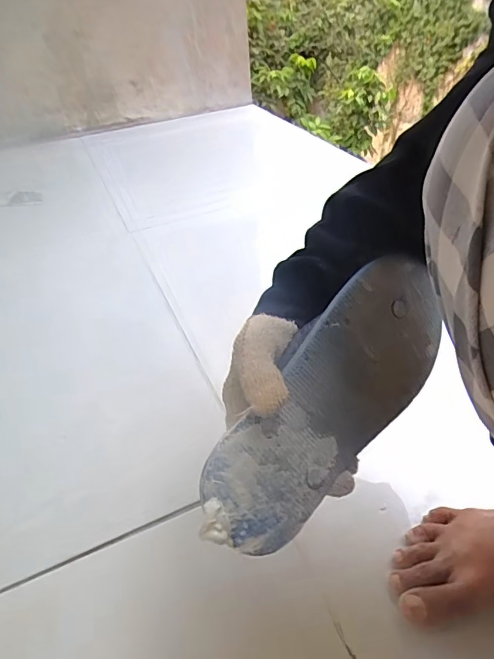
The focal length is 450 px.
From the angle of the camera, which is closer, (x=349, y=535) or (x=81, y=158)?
(x=349, y=535)

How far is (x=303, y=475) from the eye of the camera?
0.993ft

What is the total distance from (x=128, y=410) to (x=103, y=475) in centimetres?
8.9

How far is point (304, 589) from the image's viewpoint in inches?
15.49

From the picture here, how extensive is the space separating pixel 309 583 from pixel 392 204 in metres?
0.328

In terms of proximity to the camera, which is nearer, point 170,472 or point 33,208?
point 170,472

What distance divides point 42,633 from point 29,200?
95.4 centimetres

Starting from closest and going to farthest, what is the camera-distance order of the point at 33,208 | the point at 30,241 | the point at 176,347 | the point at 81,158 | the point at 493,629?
the point at 493,629 < the point at 176,347 < the point at 30,241 < the point at 33,208 < the point at 81,158

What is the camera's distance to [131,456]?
50.8 centimetres

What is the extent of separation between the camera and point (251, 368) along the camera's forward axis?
0.992ft

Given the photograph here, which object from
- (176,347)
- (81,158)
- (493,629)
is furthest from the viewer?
(81,158)

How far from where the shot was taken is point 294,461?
0.985ft

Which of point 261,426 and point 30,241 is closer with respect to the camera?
point 261,426

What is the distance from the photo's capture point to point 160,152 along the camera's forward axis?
1.390 meters

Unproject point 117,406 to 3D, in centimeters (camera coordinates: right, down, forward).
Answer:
(-16.4, 9.8, 57.0)

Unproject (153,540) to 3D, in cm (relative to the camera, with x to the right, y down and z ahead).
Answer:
(-9.0, 20.4, 43.5)

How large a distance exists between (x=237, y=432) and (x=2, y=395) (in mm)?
442

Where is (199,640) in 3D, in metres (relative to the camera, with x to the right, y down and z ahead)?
(-0.040, 0.257, 0.373)

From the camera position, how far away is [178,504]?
1.514 ft

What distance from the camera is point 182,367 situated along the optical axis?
0.612 metres

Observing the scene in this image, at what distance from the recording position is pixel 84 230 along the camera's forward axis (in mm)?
948

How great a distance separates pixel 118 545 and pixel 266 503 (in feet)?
0.730

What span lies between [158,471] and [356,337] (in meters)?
0.285
